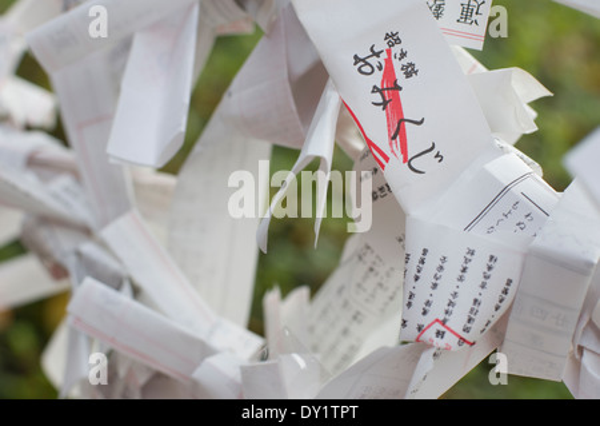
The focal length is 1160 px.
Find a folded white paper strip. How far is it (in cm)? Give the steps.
Position in the image: (136, 330)
Edge pixels: (74, 298), (199, 363)
Size in the image = √((199 - 74)² + (363 - 298)²) = 141 px
Physical size ≈ 4.7 cm
Depth = focal length · physical size / size in the image = 1160 · 4.7 / 141 = 38.7 cm
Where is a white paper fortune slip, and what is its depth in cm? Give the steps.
Position in the image: (172, 286)
Edge pixels: (110, 225), (248, 357)
Size in the image = √((248 - 110)² + (357 - 225)²) = 191 px
Physical size ≈ 6.7 cm
Depth = focal length · physical size / size in the image = 1160 · 6.7 / 191 = 40.7 cm
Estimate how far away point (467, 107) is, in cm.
32.2
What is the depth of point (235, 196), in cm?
40.5
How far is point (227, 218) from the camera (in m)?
0.41
